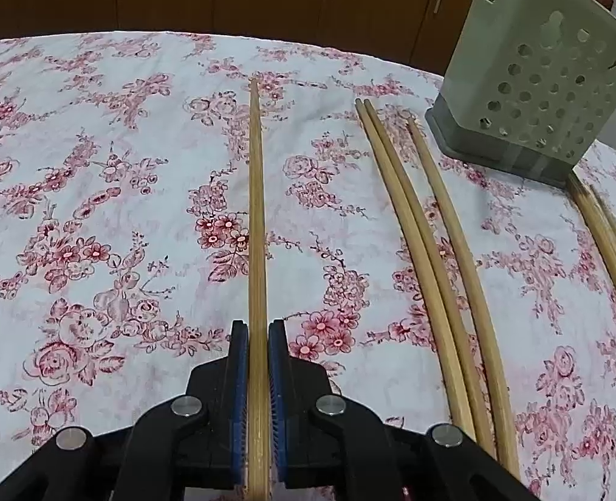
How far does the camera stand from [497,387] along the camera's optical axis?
5.44 inches

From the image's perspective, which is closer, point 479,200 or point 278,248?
point 278,248

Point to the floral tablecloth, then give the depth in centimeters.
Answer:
[16,209], 14.0 centimeters

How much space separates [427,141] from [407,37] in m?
1.264

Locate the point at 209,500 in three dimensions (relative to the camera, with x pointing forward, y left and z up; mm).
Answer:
(95, 28, -79)

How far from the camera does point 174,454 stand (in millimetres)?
61

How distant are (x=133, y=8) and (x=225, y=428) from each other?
1502mm

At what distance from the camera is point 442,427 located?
2.86 inches

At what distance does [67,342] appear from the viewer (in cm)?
11.3

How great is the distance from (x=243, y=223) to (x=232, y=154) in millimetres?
50

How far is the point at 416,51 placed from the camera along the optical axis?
1.279m

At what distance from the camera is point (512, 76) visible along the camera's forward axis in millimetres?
189

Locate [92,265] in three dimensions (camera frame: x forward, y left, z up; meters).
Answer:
(0.135, 0.087, -0.007)

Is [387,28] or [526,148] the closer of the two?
[526,148]

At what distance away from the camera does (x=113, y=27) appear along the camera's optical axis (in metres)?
1.114

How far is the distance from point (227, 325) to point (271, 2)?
134.3cm

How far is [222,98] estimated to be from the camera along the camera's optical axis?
0.226 m
